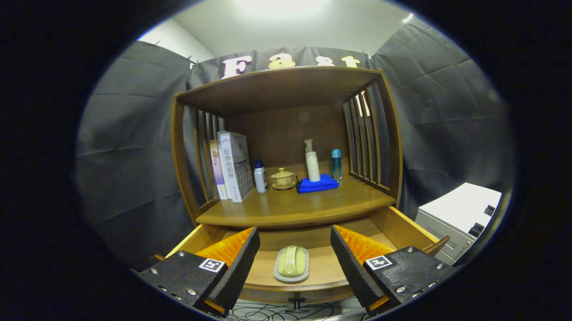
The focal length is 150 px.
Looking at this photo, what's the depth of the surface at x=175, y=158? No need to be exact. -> 295 mm.
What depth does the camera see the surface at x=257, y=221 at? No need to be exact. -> 313 mm.
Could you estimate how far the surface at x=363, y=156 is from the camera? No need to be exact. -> 478 mm.
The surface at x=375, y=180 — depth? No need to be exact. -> 422 mm.
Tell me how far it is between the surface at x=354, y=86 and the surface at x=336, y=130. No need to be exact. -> 278 mm.
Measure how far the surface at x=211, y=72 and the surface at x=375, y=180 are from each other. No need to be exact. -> 1584 mm.
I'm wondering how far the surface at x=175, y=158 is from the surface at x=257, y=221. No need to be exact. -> 265 mm.
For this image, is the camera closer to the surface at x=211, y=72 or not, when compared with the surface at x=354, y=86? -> No.
